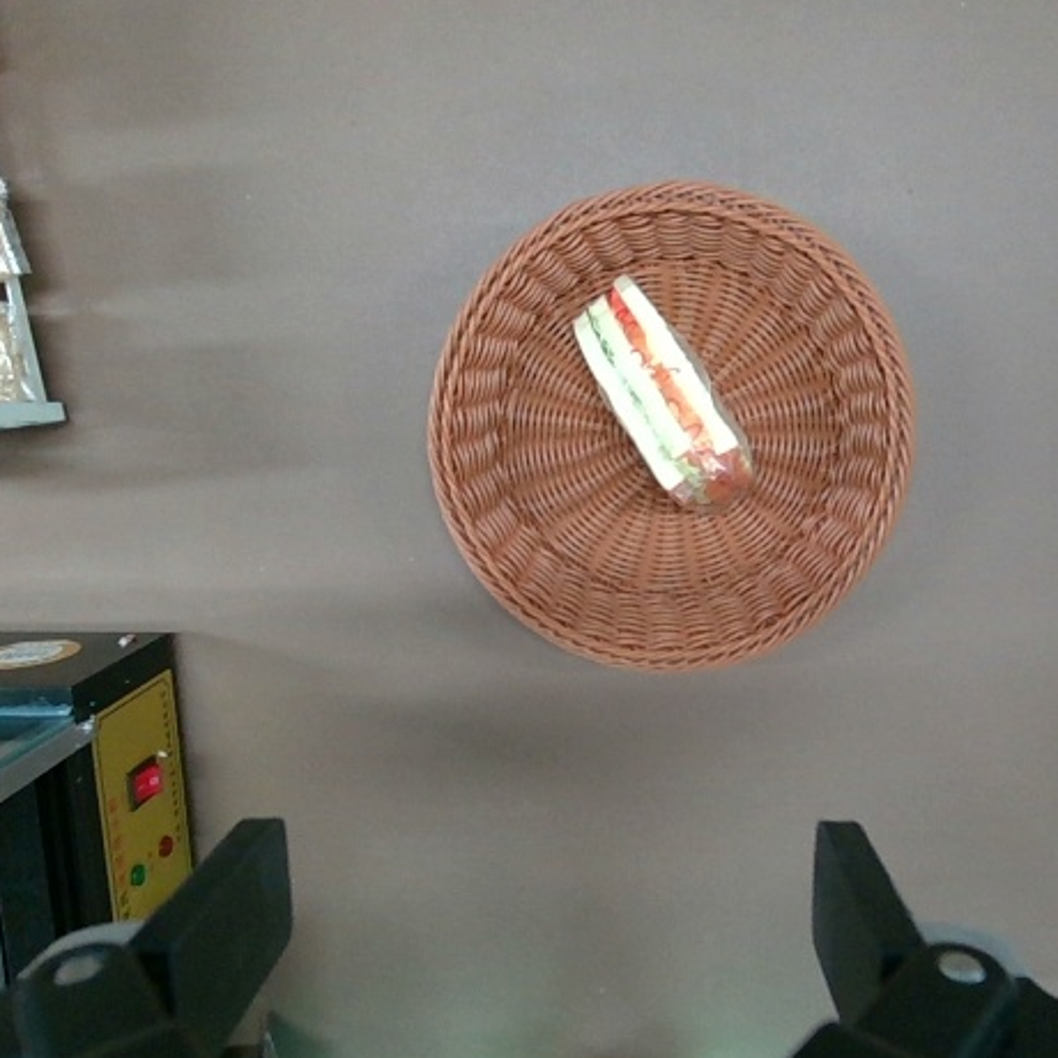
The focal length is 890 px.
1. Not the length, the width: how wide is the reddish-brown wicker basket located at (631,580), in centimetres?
around 29 centimetres
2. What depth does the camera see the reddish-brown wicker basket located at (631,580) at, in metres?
around 0.60 metres
